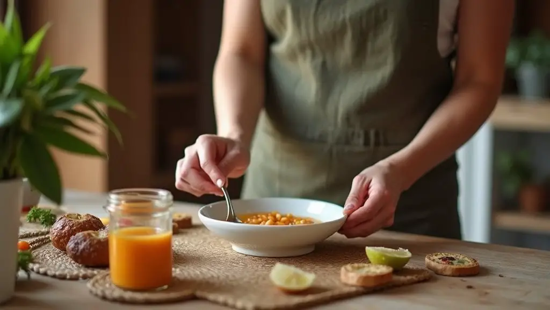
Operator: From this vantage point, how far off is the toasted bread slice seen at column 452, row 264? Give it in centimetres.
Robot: The toasted bread slice seen at column 452, row 264 sits about 157.3 centimetres away.
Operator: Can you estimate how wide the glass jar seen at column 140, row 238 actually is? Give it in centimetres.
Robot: About 7.8 centimetres, judging by the image.
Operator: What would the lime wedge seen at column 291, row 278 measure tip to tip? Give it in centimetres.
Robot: 5.5 centimetres or so.
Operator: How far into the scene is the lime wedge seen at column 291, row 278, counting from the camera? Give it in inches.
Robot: That's 57.3 inches.
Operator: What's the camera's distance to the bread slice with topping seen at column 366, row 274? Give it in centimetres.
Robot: Somewhere near 148.5 centimetres.
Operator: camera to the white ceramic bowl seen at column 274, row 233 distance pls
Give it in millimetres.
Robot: Estimated at 1587 millimetres.
